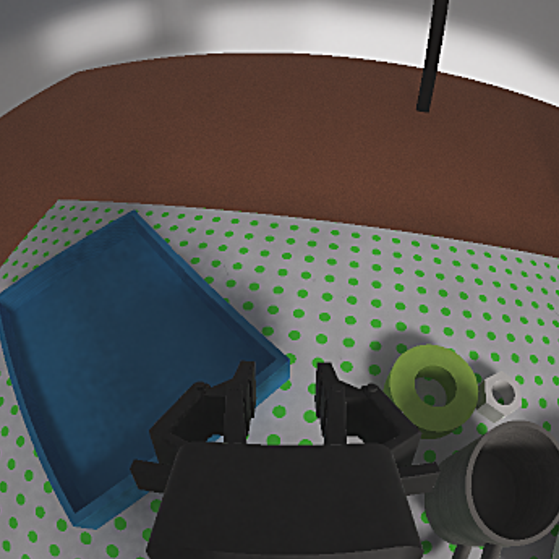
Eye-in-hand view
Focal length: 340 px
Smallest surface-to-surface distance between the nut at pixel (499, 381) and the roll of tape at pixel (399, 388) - 7 millimetres
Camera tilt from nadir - 42°
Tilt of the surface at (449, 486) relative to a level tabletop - 89°
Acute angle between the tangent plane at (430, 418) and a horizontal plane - 0°
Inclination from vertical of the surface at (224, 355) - 90°
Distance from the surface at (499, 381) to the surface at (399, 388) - 84 millimetres
